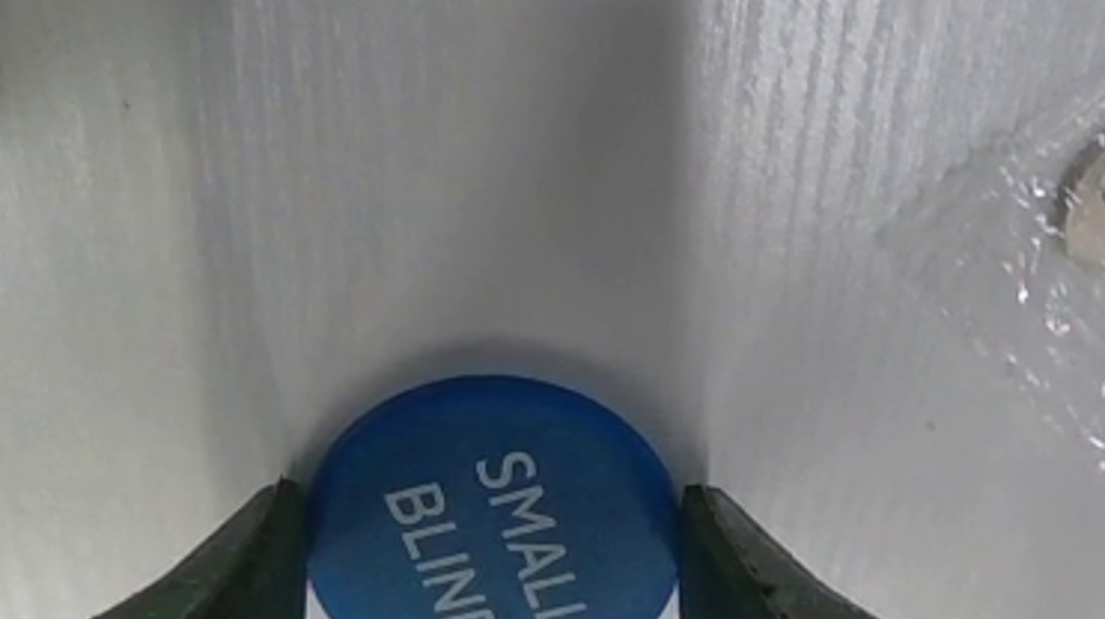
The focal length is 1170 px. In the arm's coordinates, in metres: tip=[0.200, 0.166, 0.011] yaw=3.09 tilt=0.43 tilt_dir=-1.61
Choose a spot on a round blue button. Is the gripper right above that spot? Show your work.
Round blue button: at (492, 513)
Spot straight below the gripper: (500, 510)
Error right in the picture ≈ -0.001 m
Error up in the picture ≈ 0.004 m
Picture right, in the arm's axes = (cos(yaw), sin(yaw)) = (cos(3.09), sin(3.09)) = (-0.999, 0.052)
Picture up, in the arm's axes = (-sin(yaw), cos(yaw)) = (-0.052, -0.999)
Move = error right · picture right + error up · picture up = -0.001 · (-0.999, 0.052) + 0.004 · (-0.052, -0.999) = (0.001, -0.004) m
Target = tip + move = (0.200, 0.166) + (0.001, -0.004) = (0.201, 0.162) m
Distance to move = √(0.001² + (-0.004)²) = 0.004 m
Lined up (within 0.02 m)? 0.004 < 0.02, so yes
